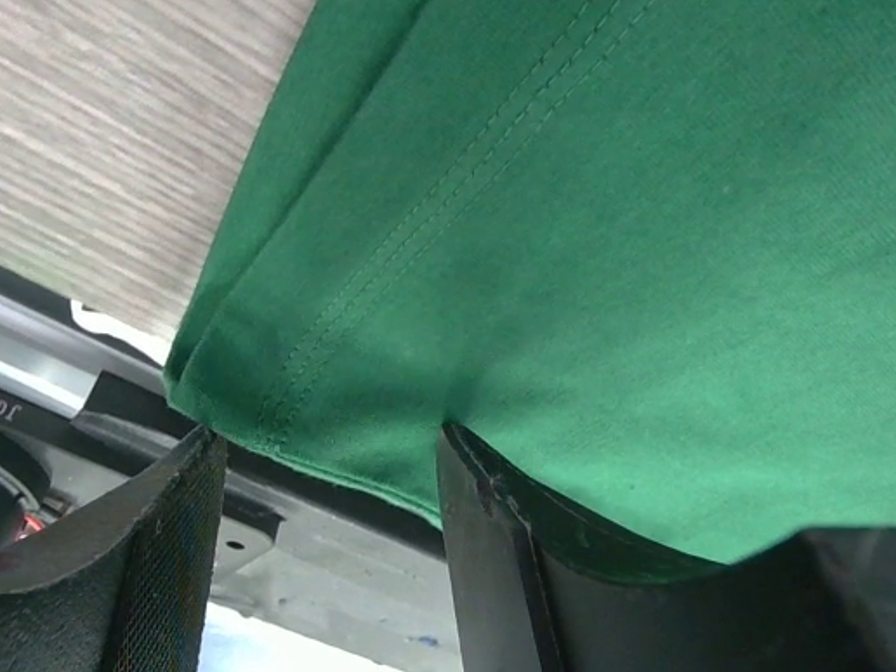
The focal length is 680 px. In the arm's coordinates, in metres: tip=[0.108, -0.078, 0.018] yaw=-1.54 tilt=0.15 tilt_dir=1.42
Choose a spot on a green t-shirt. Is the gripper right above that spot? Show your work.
Green t-shirt: pixel (566, 204)
Where the gripper would land: (340, 415)
Error right in the picture ≈ 0.036 m
Error up in the picture ≈ 0.059 m
Picture right, in the arm's axes = (cos(yaw), sin(yaw)) = (cos(-1.54), sin(-1.54)) = (0.031, -1.000)
Picture up, in the arm's axes = (-sin(yaw), cos(yaw)) = (1.000, 0.031)
Move = error right × picture right + error up × picture up = 0.036 × (0.031, -1.000) + 0.059 × (1.000, 0.031) = (0.060, -0.034) m
New position = tip + move = (0.108, -0.078) + (0.060, -0.034) = (0.168, -0.112) m
Length of the move = √(0.060² + (-0.034)²) = 0.069 m
Lined up (within 0.02 m)? 0.069 ≥ 0.02, so no
